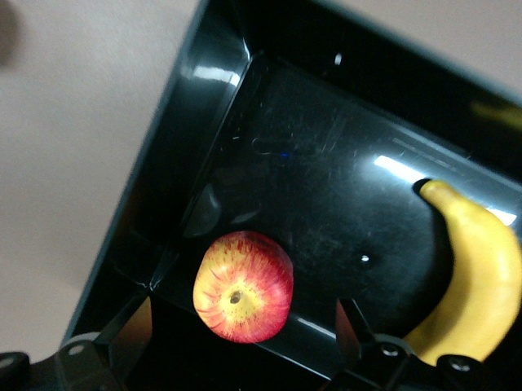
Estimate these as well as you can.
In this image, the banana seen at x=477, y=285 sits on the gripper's right.
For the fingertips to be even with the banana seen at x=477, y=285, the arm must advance 56 mm.
